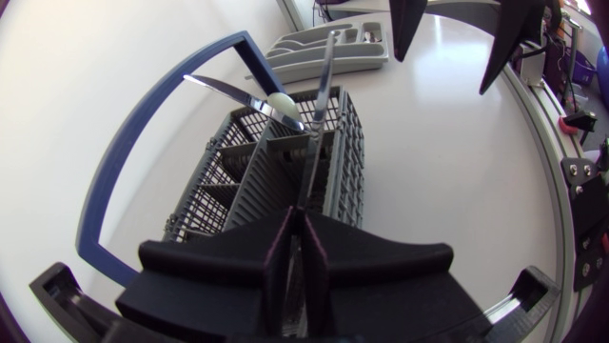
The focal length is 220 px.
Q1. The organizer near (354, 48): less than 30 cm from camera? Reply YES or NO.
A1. NO.

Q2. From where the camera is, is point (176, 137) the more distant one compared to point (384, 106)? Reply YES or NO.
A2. YES.

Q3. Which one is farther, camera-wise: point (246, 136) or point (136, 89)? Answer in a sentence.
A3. I'd go with point (136, 89).

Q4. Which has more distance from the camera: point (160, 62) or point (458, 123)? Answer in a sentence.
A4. That would be point (160, 62).

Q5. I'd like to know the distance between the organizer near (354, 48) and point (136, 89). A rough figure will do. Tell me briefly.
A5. About 63 cm apart.

